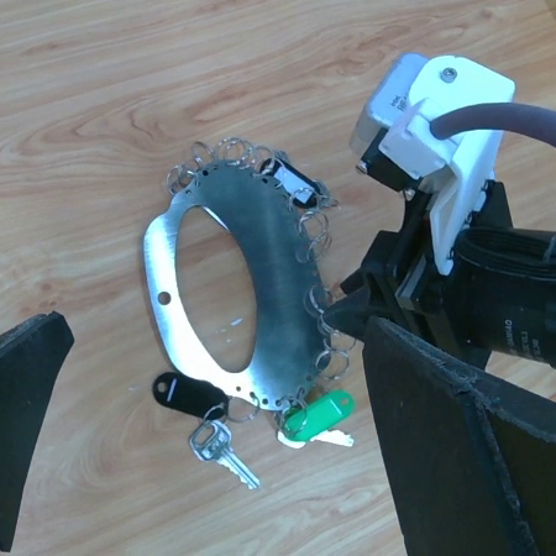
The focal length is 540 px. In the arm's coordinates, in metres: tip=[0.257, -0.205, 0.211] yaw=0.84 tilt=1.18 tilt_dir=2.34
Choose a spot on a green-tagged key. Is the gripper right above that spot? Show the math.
Green-tagged key: at (329, 410)
Spot straight below the gripper: (158, 377)
Offset right in the image: about 0.107 m
Offset up in the image: about -0.020 m
Image right, in the arm's axes = (cos(yaw), sin(yaw)) = (cos(0.84), sin(0.84)) = (0.667, 0.745)
Image up, in the arm's axes = (-sin(yaw), cos(yaw)) = (-0.745, 0.667)
Move = offset right * image right + offset up * image up = 0.107 * (0.667, 0.745) + (-0.020) * (-0.745, 0.667) = (0.086, 0.066) m
New position = tip + move = (0.257, -0.205) + (0.086, 0.066) = (0.343, -0.139) m
Distance to move = sqrt(0.086^2 + 0.066^2) = 0.108 m
Lined up (within 0.02 m)? 0.108 >= 0.02, so no
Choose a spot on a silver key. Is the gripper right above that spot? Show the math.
Silver key: at (213, 450)
Spot straight below the gripper: (158, 377)
Offset right in the image: about 0.036 m
Offset up in the image: about -0.044 m
Image right, in the arm's axes = (cos(yaw), sin(yaw)) = (cos(0.84), sin(0.84)) = (0.667, 0.745)
Image up, in the arm's axes = (-sin(yaw), cos(yaw)) = (-0.745, 0.667)
Move = offset right * image right + offset up * image up = 0.036 * (0.667, 0.745) + (-0.044) * (-0.745, 0.667) = (0.057, -0.003) m
New position = tip + move = (0.257, -0.205) + (0.057, -0.003) = (0.314, -0.208) m
Distance to move = sqrt(0.057^2 + (-0.003)^2) = 0.057 m
Lined up (within 0.02 m)? 0.057 >= 0.02, so no
